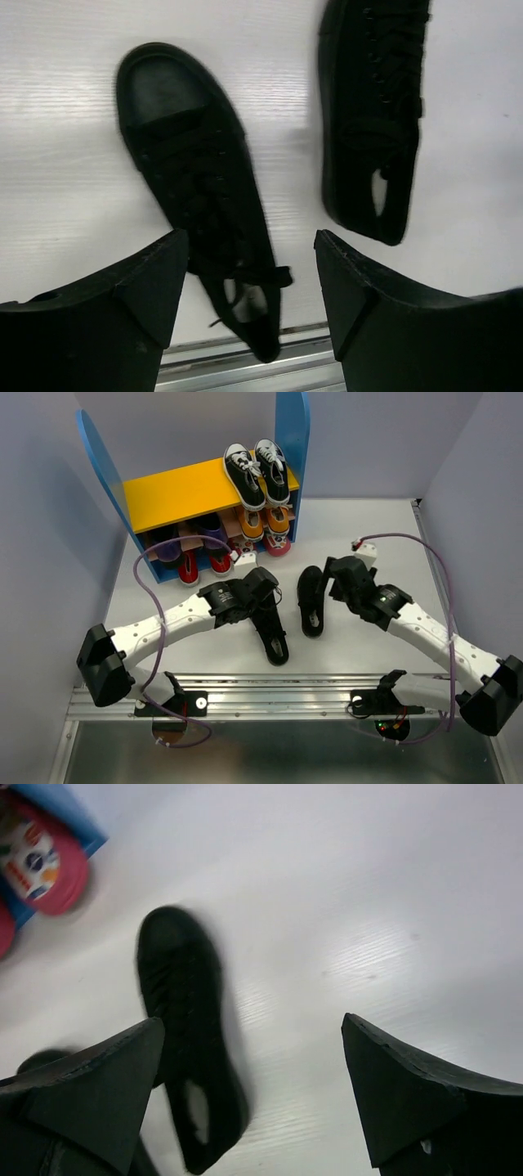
Prompt: How far is the sticker near (x=41, y=857) beyond where the jaws currently end, along the gripper axis?
Response: 0.246 metres or so.

Prompt: Figure out whether the sticker near (x=41, y=857) lies left or right of the hand.
Response: Confirmed: left.

